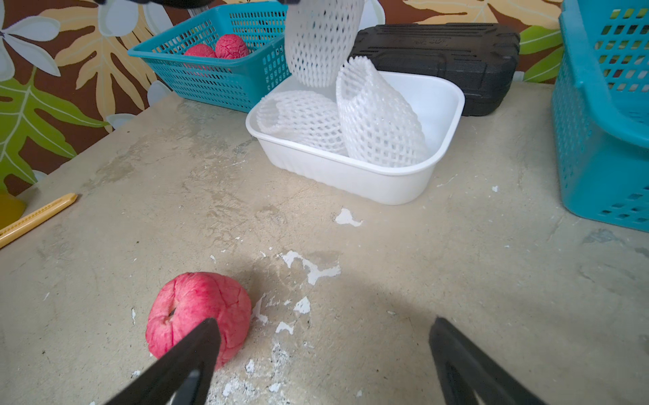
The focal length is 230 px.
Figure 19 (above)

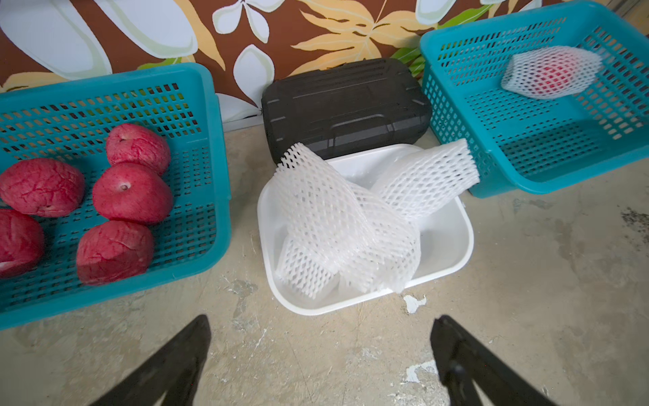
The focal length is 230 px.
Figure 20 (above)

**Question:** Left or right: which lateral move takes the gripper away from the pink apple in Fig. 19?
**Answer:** right

